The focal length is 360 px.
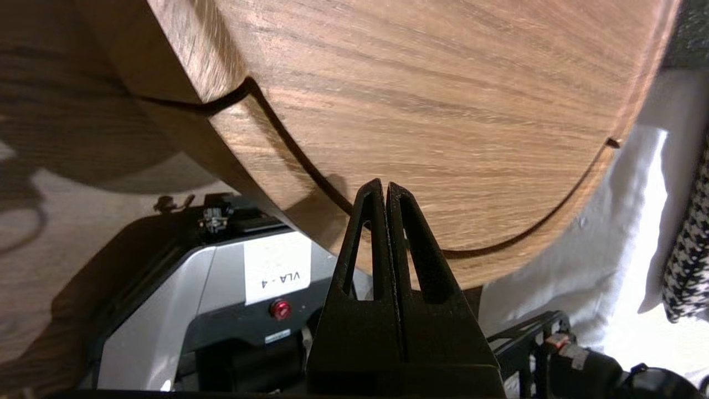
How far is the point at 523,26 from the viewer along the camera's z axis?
0.648ft

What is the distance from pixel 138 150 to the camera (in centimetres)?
63.1

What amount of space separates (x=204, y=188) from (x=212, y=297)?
0.299 meters

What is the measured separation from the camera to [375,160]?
0.491ft

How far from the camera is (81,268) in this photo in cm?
61.3

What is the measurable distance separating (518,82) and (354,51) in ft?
0.392

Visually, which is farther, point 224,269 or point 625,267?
point 625,267

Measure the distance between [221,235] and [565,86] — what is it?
0.421 meters

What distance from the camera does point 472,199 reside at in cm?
20.0

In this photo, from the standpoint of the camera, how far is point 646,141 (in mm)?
553

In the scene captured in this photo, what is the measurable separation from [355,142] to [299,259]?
423 mm

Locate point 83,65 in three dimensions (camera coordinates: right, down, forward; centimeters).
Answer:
(-42.9, -21.9, 56.5)

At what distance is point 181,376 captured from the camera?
519mm

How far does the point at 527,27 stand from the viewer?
201 millimetres

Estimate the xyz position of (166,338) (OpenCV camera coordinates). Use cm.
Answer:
(-23.9, 17.2, 45.5)

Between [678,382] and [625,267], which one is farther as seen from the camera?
[625,267]

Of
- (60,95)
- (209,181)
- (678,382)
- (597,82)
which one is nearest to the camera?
(597,82)

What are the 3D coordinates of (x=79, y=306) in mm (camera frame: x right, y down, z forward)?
(-480, 179, 623)

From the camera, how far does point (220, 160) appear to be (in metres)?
0.130

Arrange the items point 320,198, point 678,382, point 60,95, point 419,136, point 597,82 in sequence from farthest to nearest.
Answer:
point 60,95, point 678,382, point 597,82, point 419,136, point 320,198

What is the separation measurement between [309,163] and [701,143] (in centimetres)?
66.8

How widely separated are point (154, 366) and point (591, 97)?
0.556 meters

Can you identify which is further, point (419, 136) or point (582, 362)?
point (582, 362)
